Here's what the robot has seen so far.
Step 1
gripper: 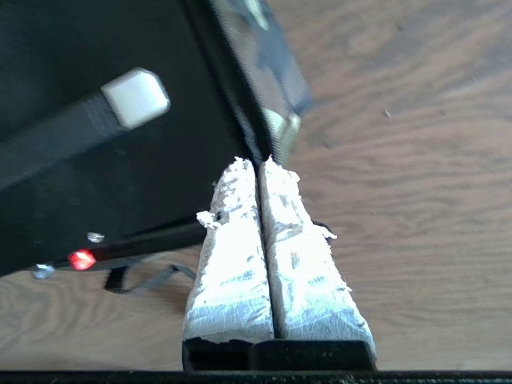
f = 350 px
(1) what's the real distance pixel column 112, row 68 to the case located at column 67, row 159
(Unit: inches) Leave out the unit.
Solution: 2.8
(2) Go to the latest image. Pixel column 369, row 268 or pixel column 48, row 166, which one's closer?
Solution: pixel column 48, row 166
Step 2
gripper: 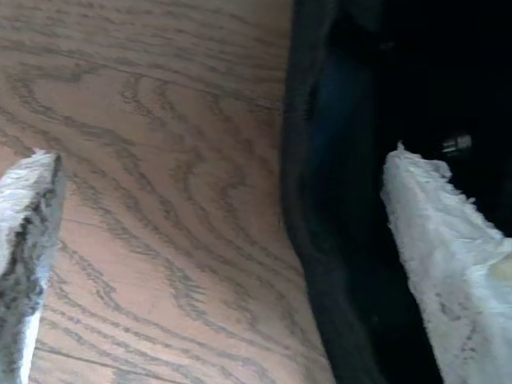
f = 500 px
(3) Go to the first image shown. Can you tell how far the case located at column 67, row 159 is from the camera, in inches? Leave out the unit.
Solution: 8.9
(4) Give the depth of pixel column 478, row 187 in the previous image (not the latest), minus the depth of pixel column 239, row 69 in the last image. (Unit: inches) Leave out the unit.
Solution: 6.3
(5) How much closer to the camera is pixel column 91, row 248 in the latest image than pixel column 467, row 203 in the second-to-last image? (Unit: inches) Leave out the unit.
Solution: 6.1
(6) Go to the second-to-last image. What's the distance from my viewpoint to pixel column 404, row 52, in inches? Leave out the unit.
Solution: 12.3
